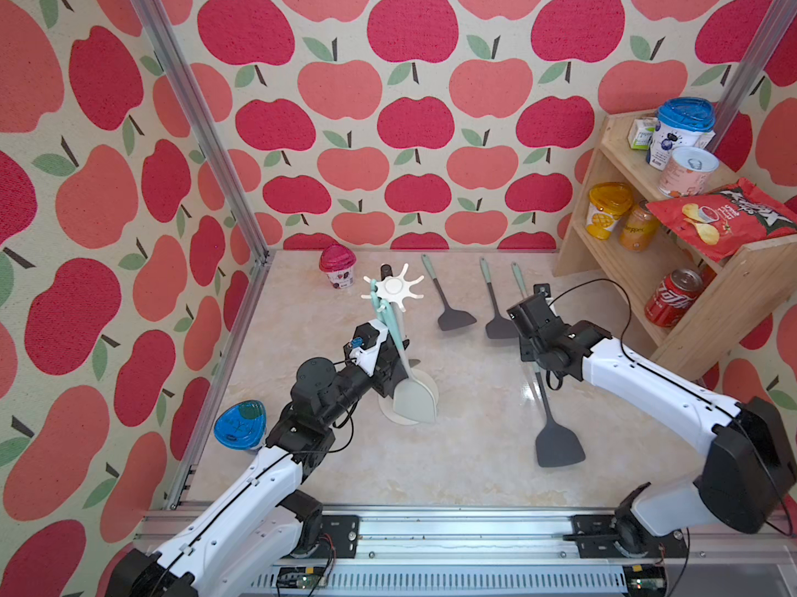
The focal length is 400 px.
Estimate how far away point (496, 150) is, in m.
1.025
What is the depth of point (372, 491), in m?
0.812
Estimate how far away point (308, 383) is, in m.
0.578
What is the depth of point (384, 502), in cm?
80.0
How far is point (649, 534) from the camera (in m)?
0.634
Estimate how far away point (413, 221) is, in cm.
119.0
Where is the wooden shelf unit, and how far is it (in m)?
(682, 306), 0.736 m
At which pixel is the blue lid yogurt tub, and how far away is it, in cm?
(680, 122), 70.6 cm
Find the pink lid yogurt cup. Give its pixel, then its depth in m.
(336, 261), 1.072 m
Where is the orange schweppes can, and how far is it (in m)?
(638, 229), 0.884 m
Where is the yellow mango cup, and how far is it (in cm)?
(609, 200), 90.9 cm
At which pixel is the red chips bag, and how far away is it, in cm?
(714, 226), 63.4 cm
